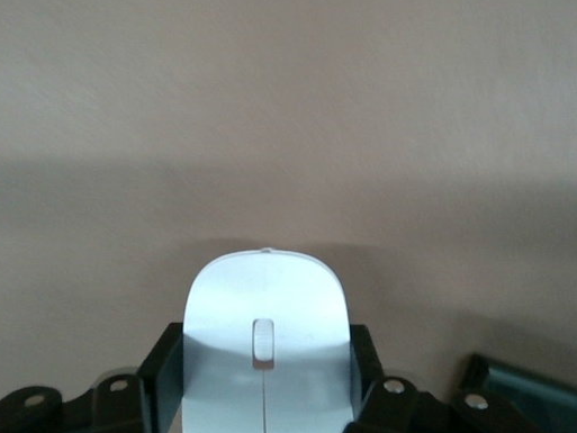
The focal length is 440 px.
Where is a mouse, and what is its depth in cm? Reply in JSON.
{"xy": [267, 350], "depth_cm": 13.6}
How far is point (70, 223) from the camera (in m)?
0.193
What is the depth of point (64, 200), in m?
0.192
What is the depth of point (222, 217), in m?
0.189
